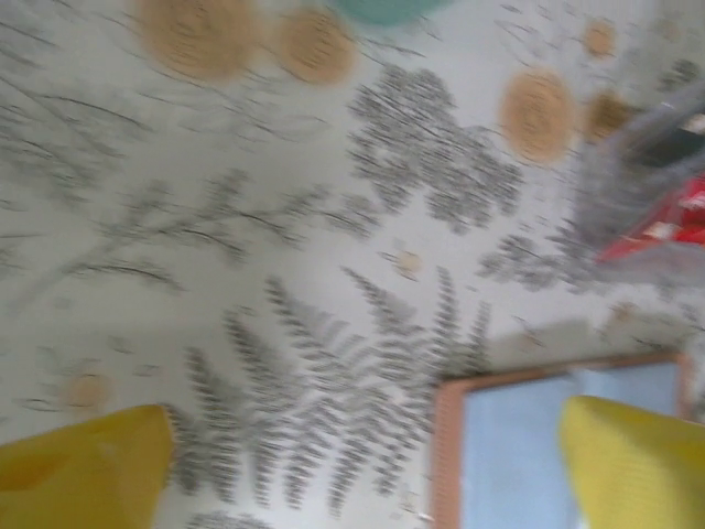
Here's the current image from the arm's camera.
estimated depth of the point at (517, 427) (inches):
8
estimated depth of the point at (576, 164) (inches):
8
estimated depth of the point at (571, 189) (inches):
8
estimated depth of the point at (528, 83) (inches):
8
